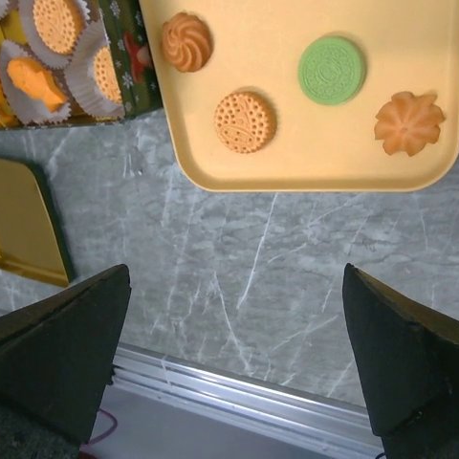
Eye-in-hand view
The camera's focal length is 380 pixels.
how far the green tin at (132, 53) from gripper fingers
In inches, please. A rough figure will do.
8
